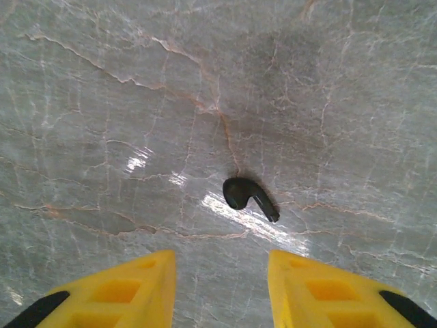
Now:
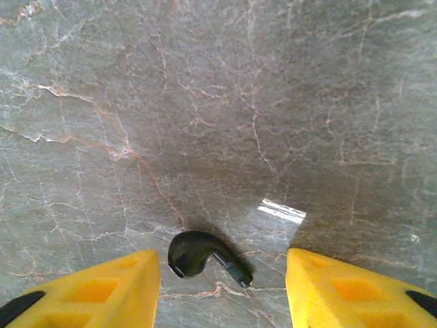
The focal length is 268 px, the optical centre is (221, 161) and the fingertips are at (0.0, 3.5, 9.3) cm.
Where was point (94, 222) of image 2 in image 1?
[150, 163]
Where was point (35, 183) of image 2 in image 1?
[101, 119]
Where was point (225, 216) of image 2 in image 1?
[277, 172]
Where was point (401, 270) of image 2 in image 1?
[384, 223]
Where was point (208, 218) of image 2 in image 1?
[262, 172]
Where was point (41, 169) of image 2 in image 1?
[115, 107]
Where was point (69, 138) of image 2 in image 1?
[161, 86]
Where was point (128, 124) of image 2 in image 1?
[224, 88]
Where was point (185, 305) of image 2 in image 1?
[209, 245]
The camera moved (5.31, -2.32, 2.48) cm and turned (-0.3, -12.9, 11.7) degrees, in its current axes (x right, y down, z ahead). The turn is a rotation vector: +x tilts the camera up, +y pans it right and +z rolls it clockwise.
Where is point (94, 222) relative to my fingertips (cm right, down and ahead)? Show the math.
In image 1: (150, 163)
Lens distortion: small
Corrected for the turn = (150, 163) rotated by (0.3, 12.9, -11.7) degrees = (213, 169)
Shift in x = 213 - 94 = 119 px
Pixels from centre = 213 - 221 = -8 px
Depth = (focal length × move right - pixels from centre × move ahead) / shift = (268 × 5.31 - (-8) × 2.48) / 119 = (1423.08 - (-19.84)) / 119 = 1442.92 / 119 = 12.1 cm
Right of the camera = (x - centre x) × depth / focal length = (94 - 221) × 12.1 / 268 = -5.7 cm
Down from the camera = (y - centre y) × depth / focal length = (222 - 161) × 12.1 / 268 = 2.8 cm
From the fingertips = (right, down, depth) - fingertips = (-5.7, 2.8, 12.1) - (0.0, 3.5, 9.3) = (-5.7, -0.7, 2.8) cm
Between the fingers? no
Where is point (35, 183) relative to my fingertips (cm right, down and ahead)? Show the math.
In image 1: (101, 119)
Lens distortion: small
Corrected for the turn = (101, 119) rotated by (0.3, 12.9, -11.7) degrees = (162, 138)
Shift in x = 162 - 35 = 127 px
Pixels from centre = 162 - 221 = -59 px
Depth = (focal length × move right - pixels from centre × move ahead) / shift = (268 × 5.31 - (-59) × 2.48) / 127 = (1423.08 - (-146.32)) / 127 = 1569.4 / 127 = 12.4 cm
Right of the camera = (x - centre x) × depth / focal length = (35 - 221) × 12.4 / 268 = -8.6 cm
Down from the camera = (y - centre y) × depth / focal length = (183 - 161) × 12.4 / 268 = 1.0 cm
From the fingertips = (right, down, depth) - fingertips = (-8.6, 1.0, 12.4) - (0.0, 3.5, 9.3) = (-8.6, -2.5, 3.1) cm
Between the fingers? no
